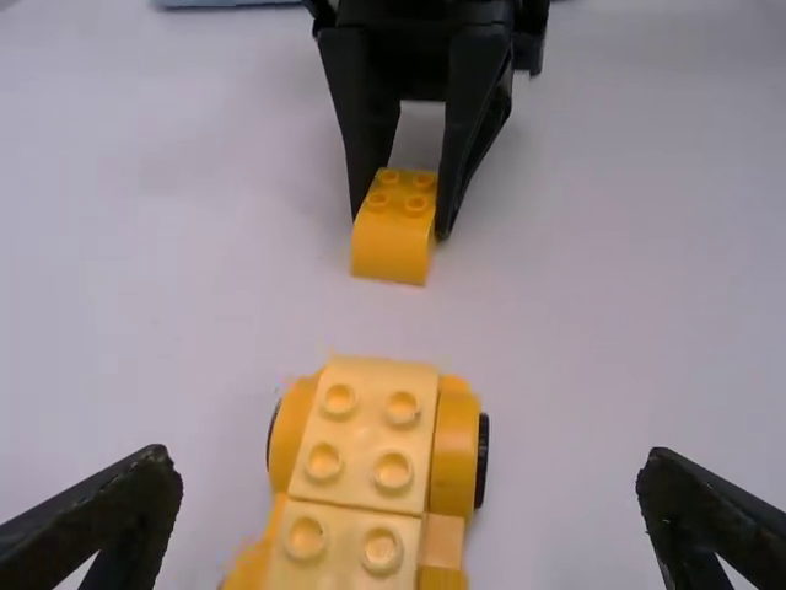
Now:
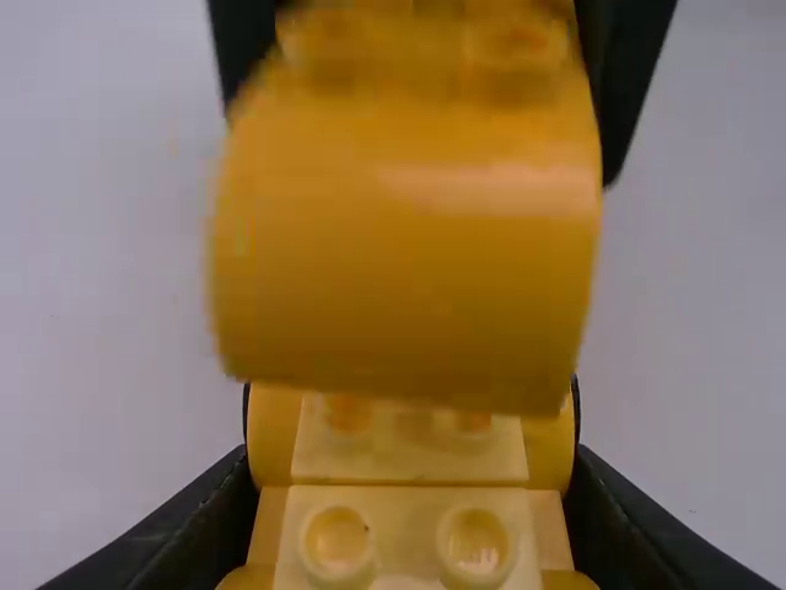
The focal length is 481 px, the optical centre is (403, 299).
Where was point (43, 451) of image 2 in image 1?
[189, 409]
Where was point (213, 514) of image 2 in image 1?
on the gripper
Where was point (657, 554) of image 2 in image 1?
on the gripper
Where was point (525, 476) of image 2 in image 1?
moved
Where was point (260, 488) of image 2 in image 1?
on the gripper
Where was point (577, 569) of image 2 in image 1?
on the gripper
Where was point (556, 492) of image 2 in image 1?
on the gripper
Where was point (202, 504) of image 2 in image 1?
on the gripper
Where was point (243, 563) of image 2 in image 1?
on the gripper
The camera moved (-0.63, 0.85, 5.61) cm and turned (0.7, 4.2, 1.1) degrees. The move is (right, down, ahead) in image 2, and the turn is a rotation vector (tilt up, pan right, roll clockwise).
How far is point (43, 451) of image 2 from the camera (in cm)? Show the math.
Same point in image 1: (189, 409)
Lens distortion: small
Without the rotation = (189, 409) rotated by (-0.7, -4.2, -1.1) degrees = (147, 424)
Shift in x = 147 - 43 = 104 px
Pixels from centre = 147 - 403 = -256 px
Depth = (focal length * move right - pixels from centre * move ahead) / shift = (481 * (-0.63) - (-256) * 5.61) / 104 = (-303.03 - (-1436.16)) / 104 = 1133.13 / 104 = 10.9 cm
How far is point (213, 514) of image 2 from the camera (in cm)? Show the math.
Same point in image 1: it moves with the camera, so can't triangulate
Depth by eye ≈ 6.5 cm
